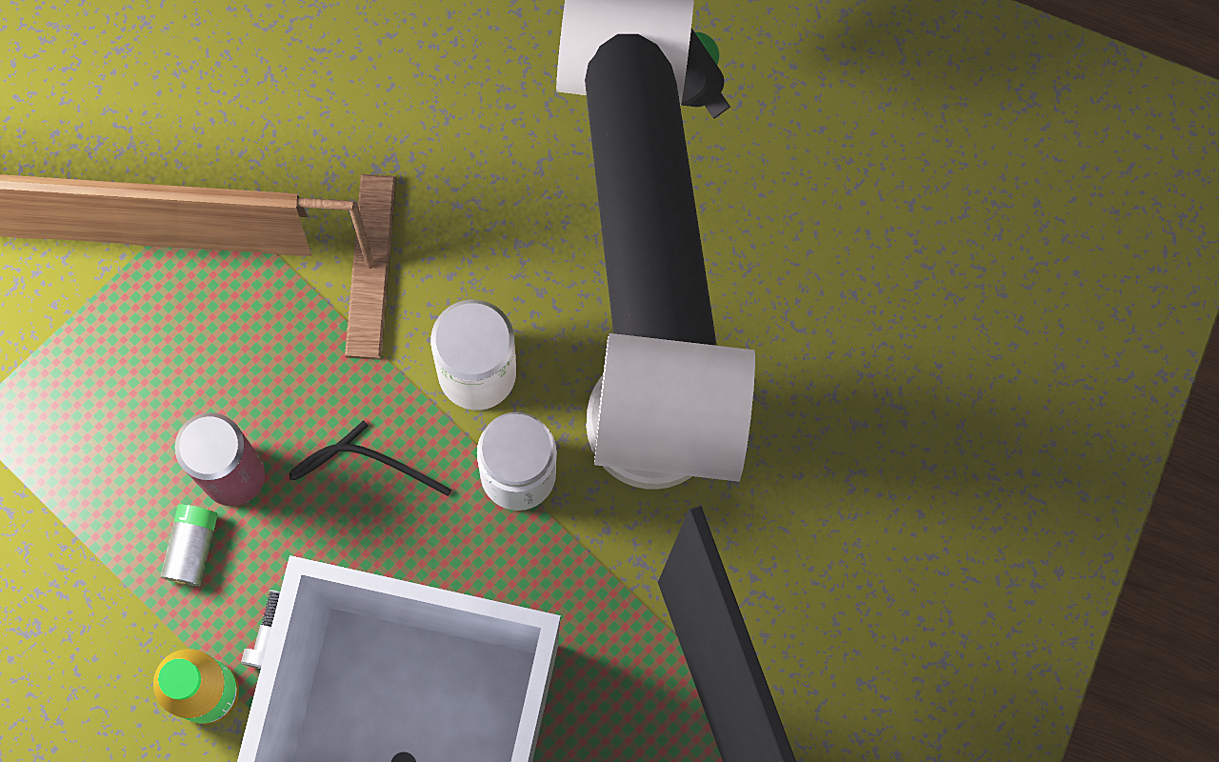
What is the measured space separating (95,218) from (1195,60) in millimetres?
1599

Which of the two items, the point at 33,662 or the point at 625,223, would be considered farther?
the point at 33,662

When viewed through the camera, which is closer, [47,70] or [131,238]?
[131,238]

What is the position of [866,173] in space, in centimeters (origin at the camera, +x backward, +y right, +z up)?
(-182.2, 22.3, 18.0)

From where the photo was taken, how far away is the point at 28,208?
1.65 metres

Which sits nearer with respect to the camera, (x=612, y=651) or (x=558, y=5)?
(x=612, y=651)

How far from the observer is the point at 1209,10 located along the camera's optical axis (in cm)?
273.3

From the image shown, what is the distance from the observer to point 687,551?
1343 millimetres

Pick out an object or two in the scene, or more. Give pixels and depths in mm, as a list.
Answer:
- jar (517, 461): 1635 mm

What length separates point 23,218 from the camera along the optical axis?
5.478ft

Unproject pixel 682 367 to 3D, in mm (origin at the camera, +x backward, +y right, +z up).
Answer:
(-1292, 45, 9)

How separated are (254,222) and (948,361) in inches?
23.38

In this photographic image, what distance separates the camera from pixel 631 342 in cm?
130.7

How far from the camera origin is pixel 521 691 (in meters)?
1.71

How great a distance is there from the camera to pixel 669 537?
1.75 metres

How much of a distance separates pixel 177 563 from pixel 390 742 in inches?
8.87

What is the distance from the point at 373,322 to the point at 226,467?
21.5 cm

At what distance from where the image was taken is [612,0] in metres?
1.50
